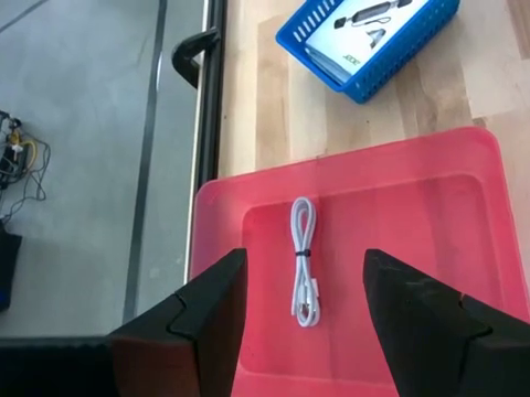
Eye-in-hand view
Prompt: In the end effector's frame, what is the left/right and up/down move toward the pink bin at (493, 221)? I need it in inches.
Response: right 6.3 inches and down 2.1 inches

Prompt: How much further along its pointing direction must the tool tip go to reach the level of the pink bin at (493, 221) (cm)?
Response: about 15.9 centimeters

